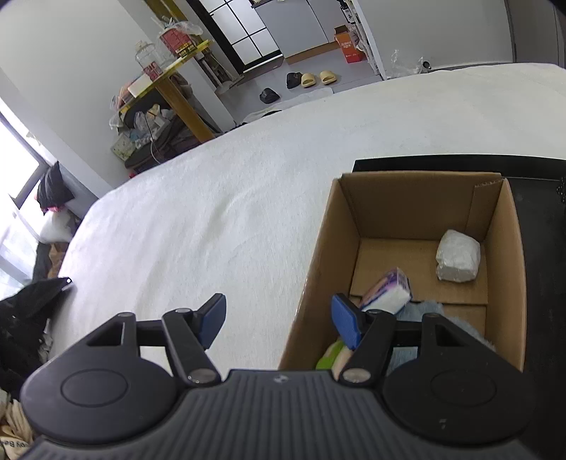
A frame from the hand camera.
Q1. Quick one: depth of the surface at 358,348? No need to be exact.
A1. 0.07 m

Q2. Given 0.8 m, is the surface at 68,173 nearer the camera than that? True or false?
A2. False

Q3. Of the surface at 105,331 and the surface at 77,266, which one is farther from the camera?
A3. The surface at 77,266

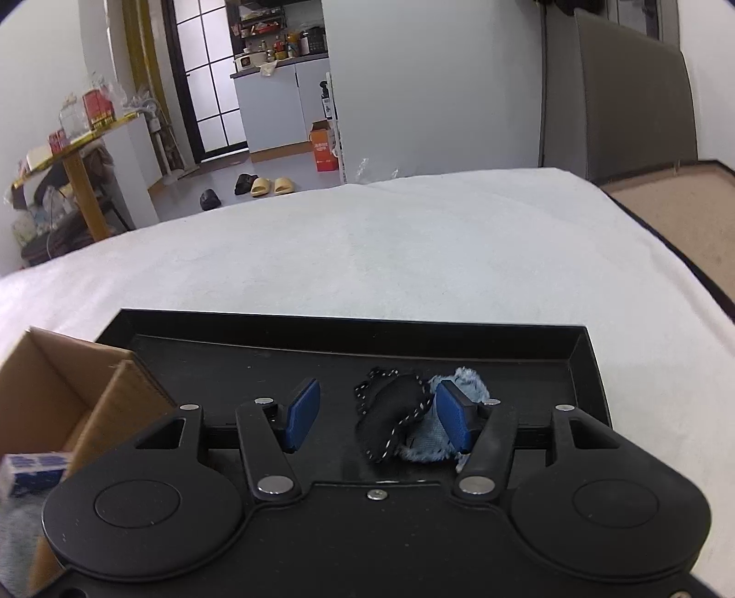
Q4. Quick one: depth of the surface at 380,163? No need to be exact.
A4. 1.32 m

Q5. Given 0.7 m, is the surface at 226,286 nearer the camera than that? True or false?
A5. True

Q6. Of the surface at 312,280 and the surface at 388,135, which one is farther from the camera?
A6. The surface at 388,135

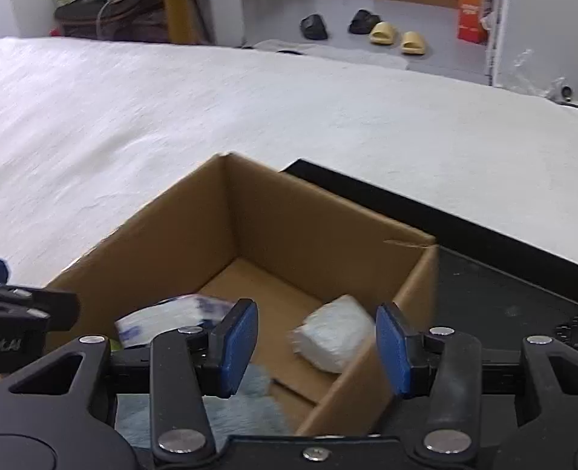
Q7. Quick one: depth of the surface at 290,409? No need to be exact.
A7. 0.25 m

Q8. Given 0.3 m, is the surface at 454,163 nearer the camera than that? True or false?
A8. False

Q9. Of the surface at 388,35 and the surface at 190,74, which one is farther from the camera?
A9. The surface at 388,35

